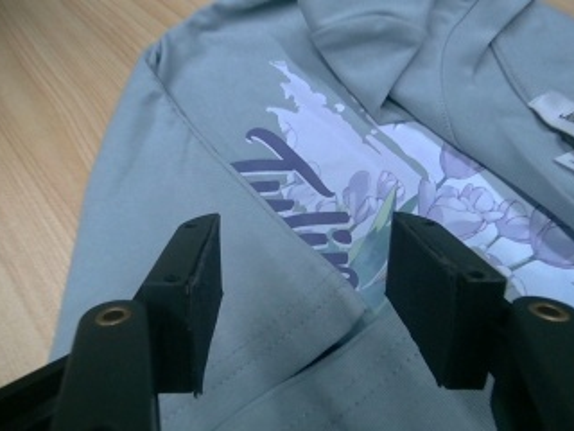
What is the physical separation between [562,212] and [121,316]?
154 millimetres

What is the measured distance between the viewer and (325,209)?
0.16 meters

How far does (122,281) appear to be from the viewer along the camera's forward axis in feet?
0.43

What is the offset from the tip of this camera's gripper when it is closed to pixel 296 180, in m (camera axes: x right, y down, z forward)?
(0.000, -0.021, 0.048)

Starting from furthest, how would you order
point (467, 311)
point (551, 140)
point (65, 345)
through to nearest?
point (551, 140) > point (65, 345) > point (467, 311)

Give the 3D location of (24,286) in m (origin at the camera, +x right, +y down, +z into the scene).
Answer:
(-0.100, 0.027, 0.143)

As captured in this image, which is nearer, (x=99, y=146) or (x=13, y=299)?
(x=13, y=299)

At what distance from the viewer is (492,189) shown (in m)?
0.16

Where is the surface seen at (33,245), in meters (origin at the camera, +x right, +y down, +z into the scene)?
(-0.101, 0.012, 0.151)

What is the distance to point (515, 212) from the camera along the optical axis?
0.508ft

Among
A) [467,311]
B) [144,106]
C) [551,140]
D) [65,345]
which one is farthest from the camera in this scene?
[144,106]

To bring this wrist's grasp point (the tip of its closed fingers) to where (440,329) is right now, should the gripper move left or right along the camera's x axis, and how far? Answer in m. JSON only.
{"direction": "right", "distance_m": 0.025}

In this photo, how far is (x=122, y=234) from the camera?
0.477 feet

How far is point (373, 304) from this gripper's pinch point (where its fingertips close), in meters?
0.04

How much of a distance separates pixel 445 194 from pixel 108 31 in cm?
18.7

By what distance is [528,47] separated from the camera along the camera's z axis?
0.18m

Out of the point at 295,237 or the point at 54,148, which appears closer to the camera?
the point at 295,237

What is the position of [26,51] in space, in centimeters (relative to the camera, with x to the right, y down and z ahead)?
(-13.7, -8.6, 19.7)

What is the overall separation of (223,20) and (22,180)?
12.3cm

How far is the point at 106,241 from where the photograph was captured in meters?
0.15

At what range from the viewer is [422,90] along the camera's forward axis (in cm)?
16.7

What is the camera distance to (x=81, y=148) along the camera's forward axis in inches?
6.72

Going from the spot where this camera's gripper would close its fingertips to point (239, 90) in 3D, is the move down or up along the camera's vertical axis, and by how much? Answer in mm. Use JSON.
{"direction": "up", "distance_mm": 65}

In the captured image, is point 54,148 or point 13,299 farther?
point 54,148

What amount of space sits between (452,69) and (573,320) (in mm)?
135

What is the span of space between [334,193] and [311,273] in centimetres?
4.3

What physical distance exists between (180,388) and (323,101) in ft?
0.46
